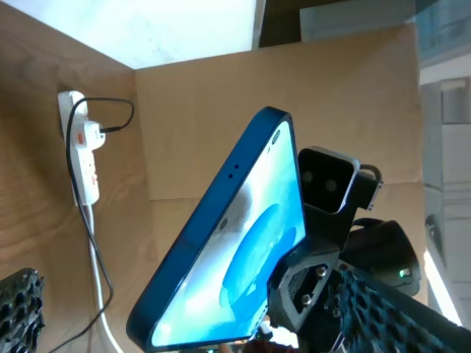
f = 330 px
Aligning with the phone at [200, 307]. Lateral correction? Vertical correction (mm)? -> 5mm to the right; 9mm down
